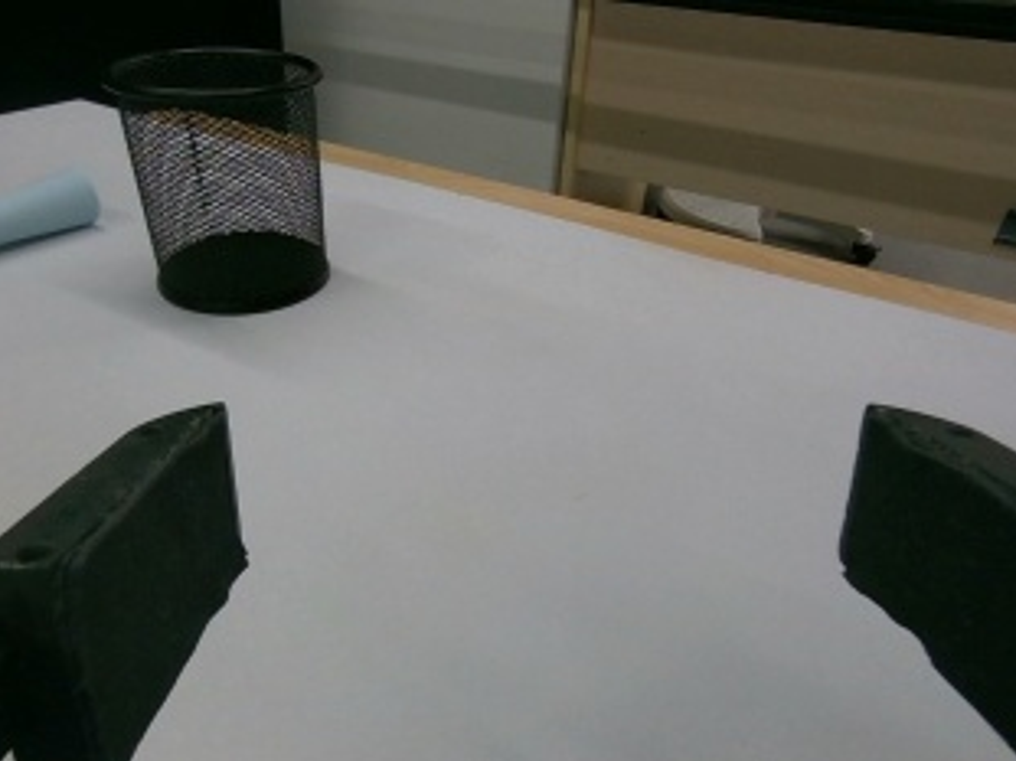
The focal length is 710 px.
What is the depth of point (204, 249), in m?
0.31
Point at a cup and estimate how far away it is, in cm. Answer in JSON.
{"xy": [220, 112], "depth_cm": 27.5}
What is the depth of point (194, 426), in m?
0.09
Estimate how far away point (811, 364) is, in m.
0.31
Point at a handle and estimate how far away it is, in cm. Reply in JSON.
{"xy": [57, 204], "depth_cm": 38.0}
